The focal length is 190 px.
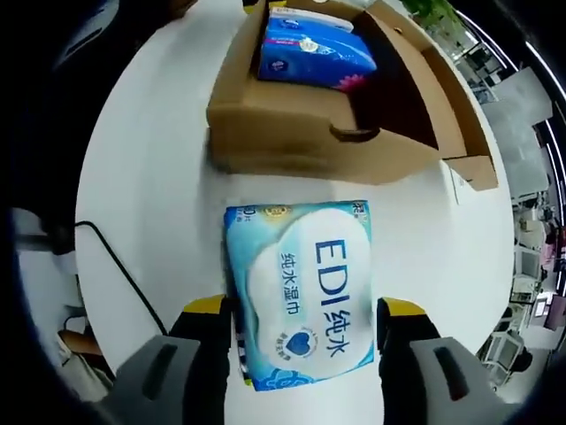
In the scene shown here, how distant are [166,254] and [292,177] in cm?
13.9

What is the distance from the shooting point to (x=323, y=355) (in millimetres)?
90

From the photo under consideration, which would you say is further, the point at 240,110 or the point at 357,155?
the point at 357,155

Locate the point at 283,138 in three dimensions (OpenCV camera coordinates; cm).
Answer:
(-0.6, -4.5, 10.3)

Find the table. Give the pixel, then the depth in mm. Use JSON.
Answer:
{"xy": [150, 159], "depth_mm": 146}

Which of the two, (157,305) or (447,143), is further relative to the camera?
(157,305)

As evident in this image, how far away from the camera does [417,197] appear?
8.02 inches

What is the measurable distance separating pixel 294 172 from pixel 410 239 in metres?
0.158

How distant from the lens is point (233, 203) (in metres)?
0.159

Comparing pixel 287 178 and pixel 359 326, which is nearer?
pixel 359 326

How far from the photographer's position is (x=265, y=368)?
83mm

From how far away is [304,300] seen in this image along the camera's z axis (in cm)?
9.4

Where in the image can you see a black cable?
(129, 280)

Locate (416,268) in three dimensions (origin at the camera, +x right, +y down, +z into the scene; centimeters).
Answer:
(15.2, 6.6, 19.0)

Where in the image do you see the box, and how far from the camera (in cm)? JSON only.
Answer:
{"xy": [292, 133], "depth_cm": 9.7}

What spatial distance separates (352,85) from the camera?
0.595 feet

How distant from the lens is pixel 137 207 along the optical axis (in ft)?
0.453

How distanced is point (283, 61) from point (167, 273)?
0.790 ft

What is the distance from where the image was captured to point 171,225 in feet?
0.474

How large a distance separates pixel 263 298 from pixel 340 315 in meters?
0.046

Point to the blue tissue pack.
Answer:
[309, 49]
